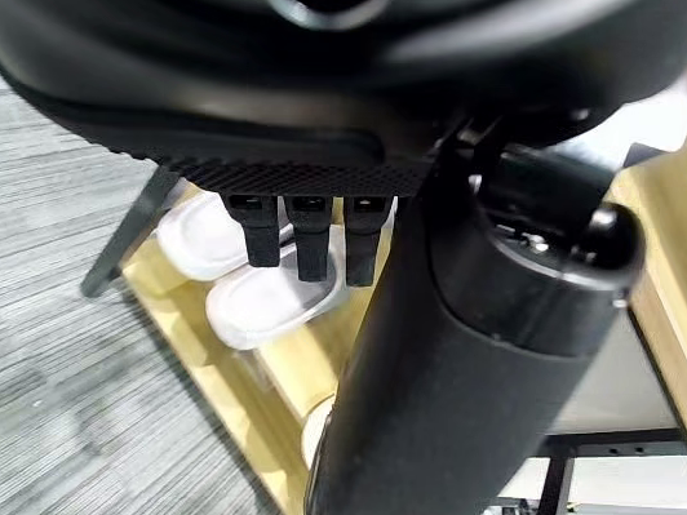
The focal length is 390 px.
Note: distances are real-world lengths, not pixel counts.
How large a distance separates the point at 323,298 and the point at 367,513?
32.8 cm

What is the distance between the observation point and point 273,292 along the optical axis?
0.385 m

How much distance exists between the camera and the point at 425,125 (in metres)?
0.053

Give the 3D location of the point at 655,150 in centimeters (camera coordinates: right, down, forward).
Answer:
(4.4, -1.5, 5.5)

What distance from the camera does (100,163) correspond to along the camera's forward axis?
2.211ft

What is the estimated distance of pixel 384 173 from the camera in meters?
0.072

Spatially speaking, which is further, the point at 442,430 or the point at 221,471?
the point at 221,471

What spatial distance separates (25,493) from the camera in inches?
20.58

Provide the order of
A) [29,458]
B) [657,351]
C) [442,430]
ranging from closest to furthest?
[442,430] → [657,351] → [29,458]

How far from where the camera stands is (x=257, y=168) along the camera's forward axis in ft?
0.263

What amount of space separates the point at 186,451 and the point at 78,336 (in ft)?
0.822

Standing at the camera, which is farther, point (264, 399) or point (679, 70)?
point (264, 399)

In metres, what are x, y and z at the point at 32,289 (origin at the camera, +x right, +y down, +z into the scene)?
(-0.458, 0.048, 0.584)

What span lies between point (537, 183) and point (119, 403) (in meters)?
0.711

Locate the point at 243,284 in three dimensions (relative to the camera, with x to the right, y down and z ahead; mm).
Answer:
(-98, 26, 382)

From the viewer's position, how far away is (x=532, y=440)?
0.062 metres

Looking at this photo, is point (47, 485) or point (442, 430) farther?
point (47, 485)

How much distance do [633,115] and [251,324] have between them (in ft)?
1.190

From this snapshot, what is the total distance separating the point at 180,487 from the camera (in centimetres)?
63.0

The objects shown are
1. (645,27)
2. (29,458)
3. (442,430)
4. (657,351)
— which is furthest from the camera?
(29,458)

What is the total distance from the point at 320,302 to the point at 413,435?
1.119ft

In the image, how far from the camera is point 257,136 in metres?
0.057
